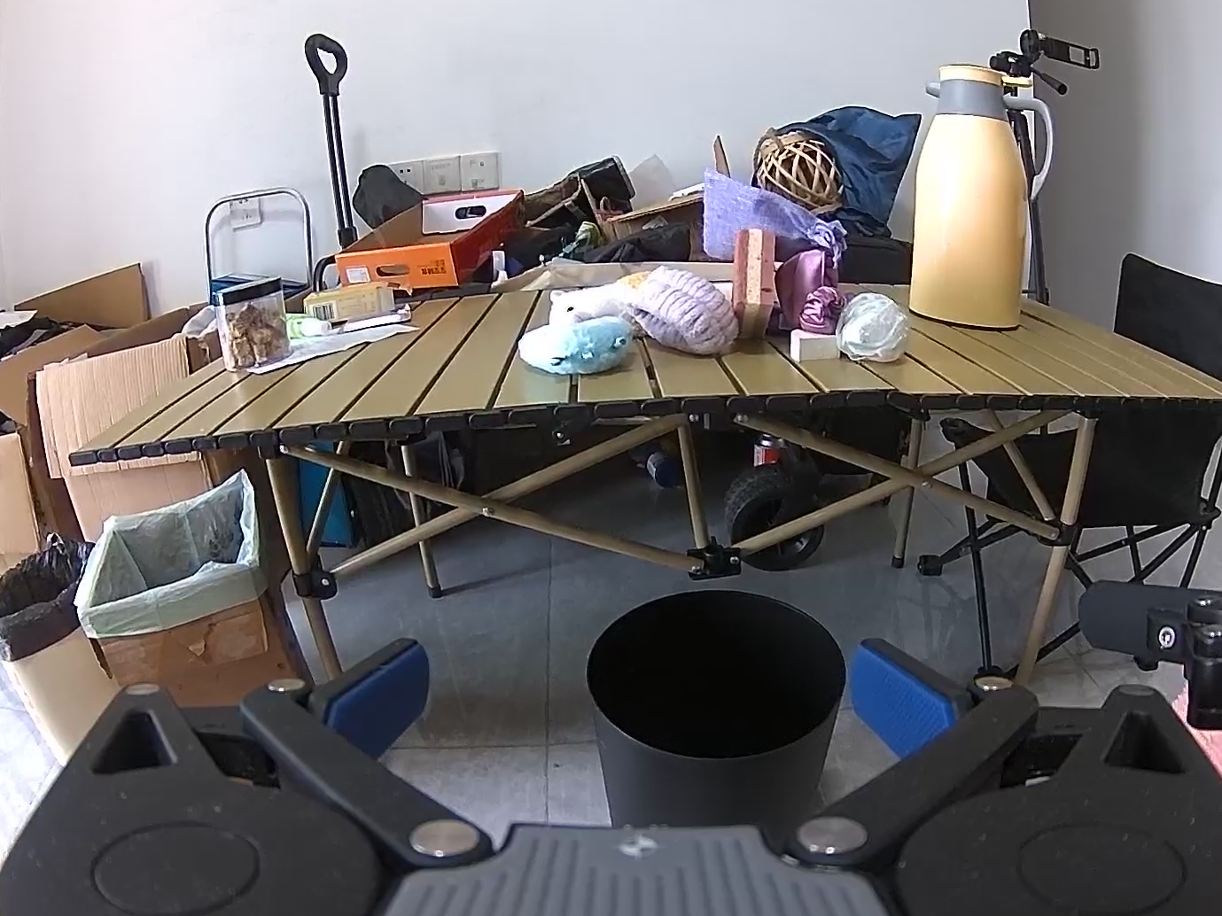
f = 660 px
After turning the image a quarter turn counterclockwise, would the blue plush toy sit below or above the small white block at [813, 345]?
below
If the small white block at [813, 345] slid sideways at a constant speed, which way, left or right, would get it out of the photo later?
left
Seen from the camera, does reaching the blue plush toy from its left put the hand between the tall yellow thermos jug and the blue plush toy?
no
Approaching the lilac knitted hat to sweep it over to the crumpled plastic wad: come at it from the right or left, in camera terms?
left
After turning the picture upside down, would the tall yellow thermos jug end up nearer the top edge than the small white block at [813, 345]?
no
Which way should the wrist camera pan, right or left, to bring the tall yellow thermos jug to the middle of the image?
right
